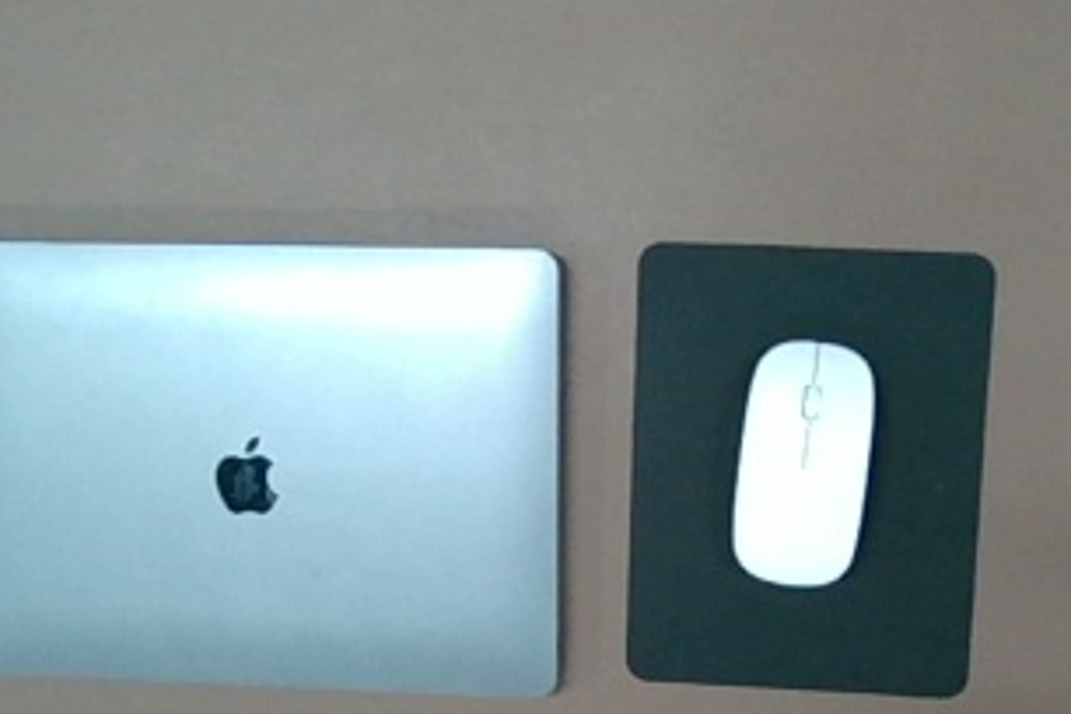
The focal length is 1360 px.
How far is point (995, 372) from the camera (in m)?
0.628
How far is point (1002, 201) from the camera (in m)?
0.616
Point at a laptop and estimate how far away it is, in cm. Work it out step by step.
Pixel: (243, 463)
Edges: (242, 684), (247, 247)
Size in pixels = sqrt((247 - 242)^2 + (684 - 247)^2) = 437 px
True size ≈ 21.2 cm
Distance from the camera = focal length * true size / size in pixels = 1360 * 21.2 / 437 = 66.0 cm
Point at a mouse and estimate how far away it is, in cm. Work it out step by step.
Pixel: (810, 404)
Edges: (792, 587), (816, 339)
Size in pixels = sqrt((816 - 792)^2 + (587 - 339)^2) = 249 px
True size ≈ 11.4 cm
Distance from the camera = focal length * true size / size in pixels = 1360 * 11.4 / 249 = 62.3 cm
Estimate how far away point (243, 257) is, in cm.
63.6
